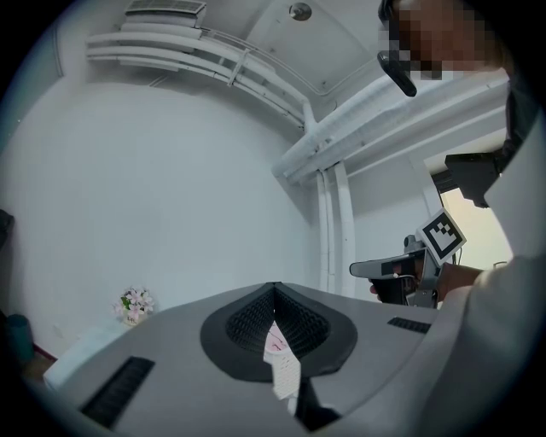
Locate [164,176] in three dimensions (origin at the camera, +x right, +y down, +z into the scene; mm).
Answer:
(-719, -287, 680)

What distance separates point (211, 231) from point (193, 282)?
33.8 centimetres

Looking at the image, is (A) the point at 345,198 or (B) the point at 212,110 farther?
(B) the point at 212,110

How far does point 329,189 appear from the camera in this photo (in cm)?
100.3

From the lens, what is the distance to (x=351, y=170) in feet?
3.478

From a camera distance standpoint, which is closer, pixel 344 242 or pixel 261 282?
pixel 344 242

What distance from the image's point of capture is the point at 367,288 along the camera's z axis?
776 mm

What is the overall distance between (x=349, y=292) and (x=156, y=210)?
1.307 metres

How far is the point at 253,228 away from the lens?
38.39 inches

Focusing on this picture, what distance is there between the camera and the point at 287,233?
3.752ft

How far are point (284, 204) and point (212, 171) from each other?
685 mm

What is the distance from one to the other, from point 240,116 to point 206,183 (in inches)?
36.07

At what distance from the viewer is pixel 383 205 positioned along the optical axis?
800mm

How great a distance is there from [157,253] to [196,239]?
25.2 centimetres

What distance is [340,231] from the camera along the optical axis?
2.828 ft

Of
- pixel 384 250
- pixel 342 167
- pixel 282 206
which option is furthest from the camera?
pixel 282 206

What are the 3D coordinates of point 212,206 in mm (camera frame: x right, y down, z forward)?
(-419, -92, 834)

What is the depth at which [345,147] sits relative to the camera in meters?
0.806

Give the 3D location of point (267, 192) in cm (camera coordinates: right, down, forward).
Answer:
(-4.9, -24.0, 112.2)

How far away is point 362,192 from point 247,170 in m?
0.999

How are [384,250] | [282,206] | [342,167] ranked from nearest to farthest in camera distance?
[384,250] → [342,167] → [282,206]

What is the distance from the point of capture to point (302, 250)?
3.957 ft

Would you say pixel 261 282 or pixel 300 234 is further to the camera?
pixel 300 234
